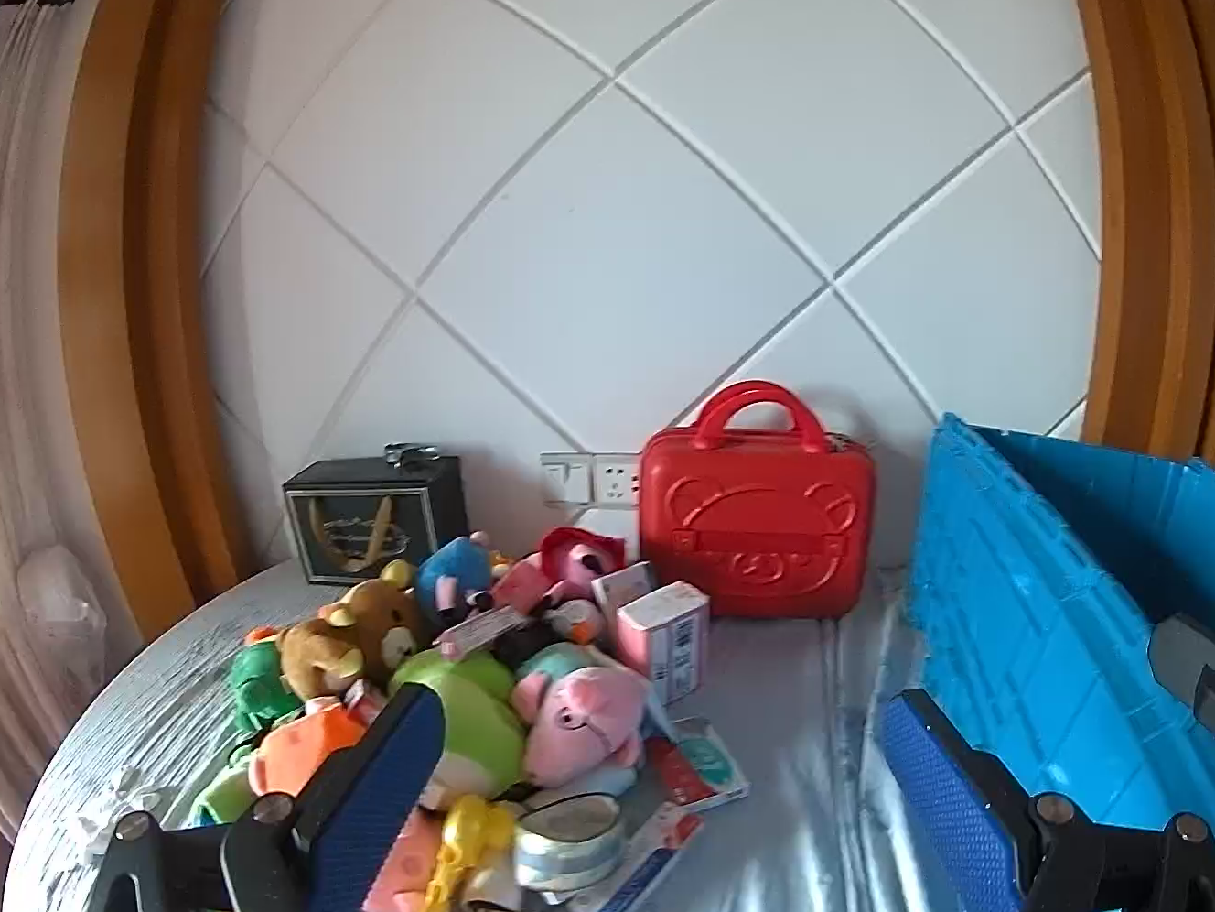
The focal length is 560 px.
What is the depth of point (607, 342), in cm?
75.3
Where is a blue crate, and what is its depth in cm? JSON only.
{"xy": [1055, 646], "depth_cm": 25.7}
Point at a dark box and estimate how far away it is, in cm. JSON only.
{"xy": [376, 513], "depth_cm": 74.6}
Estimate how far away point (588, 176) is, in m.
0.652
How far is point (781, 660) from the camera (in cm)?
65.7
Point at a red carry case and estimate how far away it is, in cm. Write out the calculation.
Position in the image: (758, 526)
Edges: (634, 492), (875, 507)
Size in pixels = sqrt((875 - 634)^2 + (507 - 492)^2) = 241 px
Physical size ≈ 29.5 cm
Distance from the camera = focal length * physical size / size in pixels = 560 * 29.5 / 241 = 68.5 cm
